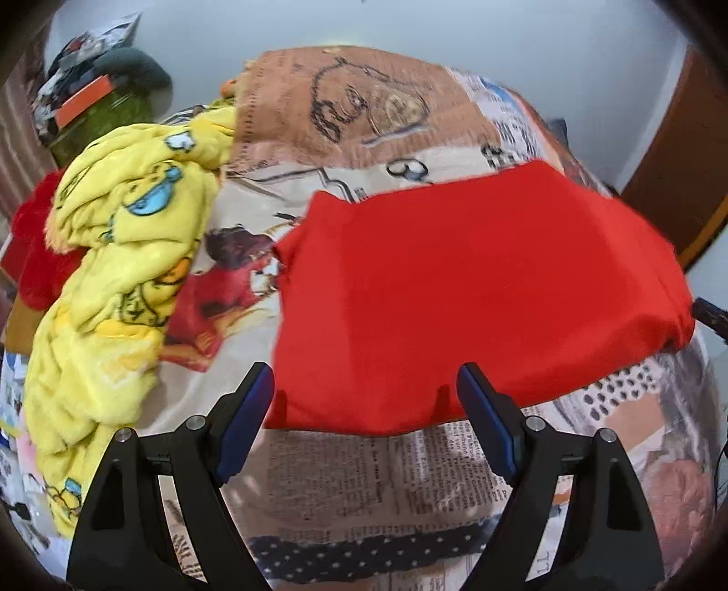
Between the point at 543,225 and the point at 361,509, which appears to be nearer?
the point at 361,509

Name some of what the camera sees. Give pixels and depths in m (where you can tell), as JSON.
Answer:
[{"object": "red garment", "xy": [478, 291], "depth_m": 0.177}, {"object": "crumpled yellow blanket", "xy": [123, 255]}, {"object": "bed", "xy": [387, 491], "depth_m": 0.132}]

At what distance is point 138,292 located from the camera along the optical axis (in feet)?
0.575

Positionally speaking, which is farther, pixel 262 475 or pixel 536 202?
pixel 536 202

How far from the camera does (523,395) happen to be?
135mm

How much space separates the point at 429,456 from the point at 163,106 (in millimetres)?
1686

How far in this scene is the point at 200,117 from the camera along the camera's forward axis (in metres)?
0.297

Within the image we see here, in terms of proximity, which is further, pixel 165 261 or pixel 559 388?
pixel 165 261

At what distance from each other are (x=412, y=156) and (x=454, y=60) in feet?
3.546

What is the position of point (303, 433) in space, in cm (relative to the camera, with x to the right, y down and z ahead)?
(-3.7, 8.6, 15.3)

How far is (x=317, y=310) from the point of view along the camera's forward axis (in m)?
0.188

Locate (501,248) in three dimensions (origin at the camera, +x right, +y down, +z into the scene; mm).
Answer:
(104, -34, 193)

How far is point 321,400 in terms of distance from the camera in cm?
14.9

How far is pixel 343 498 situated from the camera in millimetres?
131

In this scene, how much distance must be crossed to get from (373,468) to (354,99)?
46.3 centimetres

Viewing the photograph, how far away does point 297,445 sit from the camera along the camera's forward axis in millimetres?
147

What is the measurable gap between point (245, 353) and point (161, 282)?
0.100m

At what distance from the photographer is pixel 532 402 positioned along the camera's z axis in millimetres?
135
